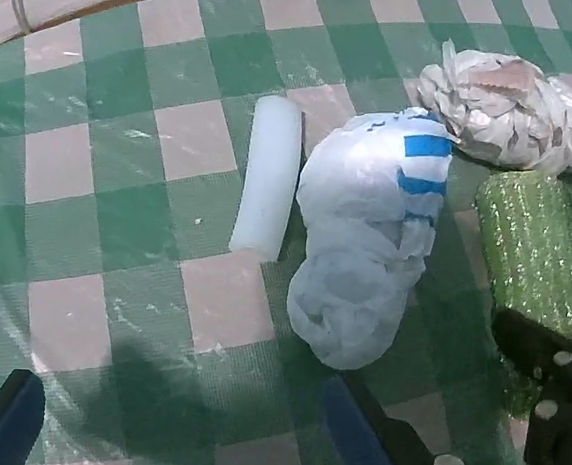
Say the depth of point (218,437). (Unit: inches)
5.6 in.
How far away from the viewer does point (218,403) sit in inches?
5.8 in.
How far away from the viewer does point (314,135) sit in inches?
7.5 in.
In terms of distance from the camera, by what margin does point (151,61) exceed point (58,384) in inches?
2.1 in.
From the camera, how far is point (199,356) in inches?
5.9 in.
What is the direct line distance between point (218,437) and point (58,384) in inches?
2.4 in.
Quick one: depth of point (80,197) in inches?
6.5 in.
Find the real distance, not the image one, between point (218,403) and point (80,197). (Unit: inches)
3.8 in.
